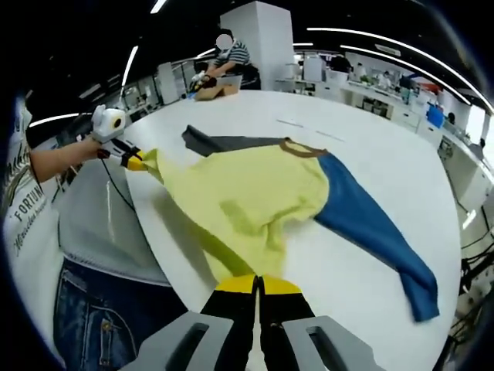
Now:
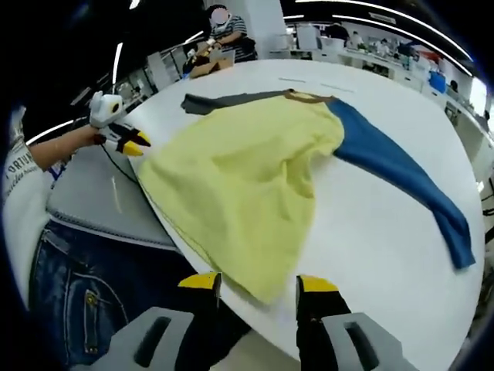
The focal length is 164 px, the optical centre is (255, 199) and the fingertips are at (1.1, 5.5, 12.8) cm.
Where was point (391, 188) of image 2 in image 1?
[363, 254]
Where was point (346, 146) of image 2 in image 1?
[327, 211]
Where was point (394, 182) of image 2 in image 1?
[367, 248]
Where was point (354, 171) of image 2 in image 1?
[331, 236]
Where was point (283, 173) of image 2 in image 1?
[264, 236]
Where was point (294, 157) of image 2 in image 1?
[275, 219]
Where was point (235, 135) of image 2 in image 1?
[228, 188]
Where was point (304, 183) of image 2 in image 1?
[280, 246]
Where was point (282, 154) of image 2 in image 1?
[266, 214]
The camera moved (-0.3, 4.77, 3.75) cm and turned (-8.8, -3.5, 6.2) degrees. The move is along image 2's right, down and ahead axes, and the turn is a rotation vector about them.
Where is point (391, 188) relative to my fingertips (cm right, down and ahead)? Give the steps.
Match in image 1: (363, 254)
Lens distortion: too large to triangulate
Depth ~ 16.4 cm
Right of the camera ~ 18.3 cm
Down from the camera ~ -1.4 cm
From the fingertips = (right, down, depth) - fingertips = (18.3, -1.4, 16.4) - (1.1, 5.5, 12.8) = (17.2, -6.9, 3.6) cm
Would the fingertips close on that exact spot? no
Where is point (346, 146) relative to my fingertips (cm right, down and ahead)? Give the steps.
Match in image 1: (327, 211)
Lens distortion: too large to triangulate
Depth ~ 21.6 cm
Right of the camera ~ 14.0 cm
Down from the camera ~ -8.2 cm
From the fingertips = (right, down, depth) - fingertips = (14.0, -8.2, 21.6) - (1.1, 5.5, 12.8) = (12.9, -13.7, 8.8) cm
Would the fingertips close on that exact spot? no
